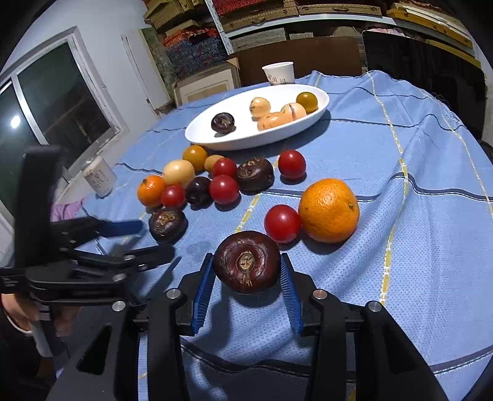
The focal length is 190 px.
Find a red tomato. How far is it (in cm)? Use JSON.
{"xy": [281, 221], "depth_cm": 13.7}
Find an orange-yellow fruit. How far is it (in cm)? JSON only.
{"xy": [327, 209], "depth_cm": 11.3}
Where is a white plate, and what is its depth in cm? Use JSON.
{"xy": [199, 133], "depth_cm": 32.0}
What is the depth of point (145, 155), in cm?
39.7
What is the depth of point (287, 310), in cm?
8.5
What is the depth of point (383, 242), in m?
0.115
